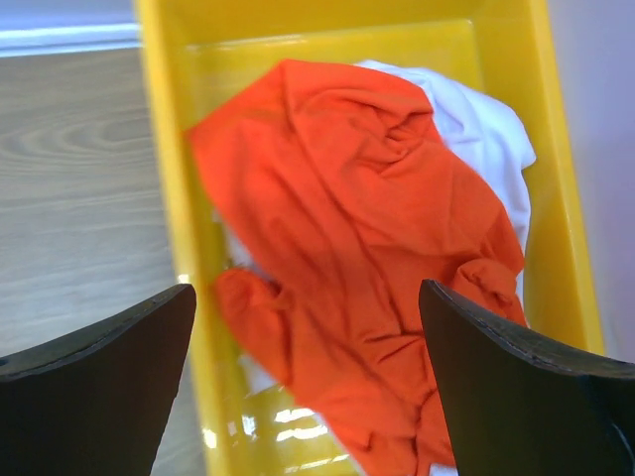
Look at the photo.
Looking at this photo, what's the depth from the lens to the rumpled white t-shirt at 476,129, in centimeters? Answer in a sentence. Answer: The image puts the rumpled white t-shirt at 476,129 at a depth of 25.2 cm.
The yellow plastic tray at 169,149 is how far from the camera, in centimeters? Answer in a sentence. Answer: The depth at the yellow plastic tray at 169,149 is 20.8 cm.
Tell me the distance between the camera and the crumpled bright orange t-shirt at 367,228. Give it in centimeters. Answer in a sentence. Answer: The depth of the crumpled bright orange t-shirt at 367,228 is 23.5 cm.
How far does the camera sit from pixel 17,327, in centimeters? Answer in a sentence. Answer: The camera sees pixel 17,327 at a depth of 26.5 cm.
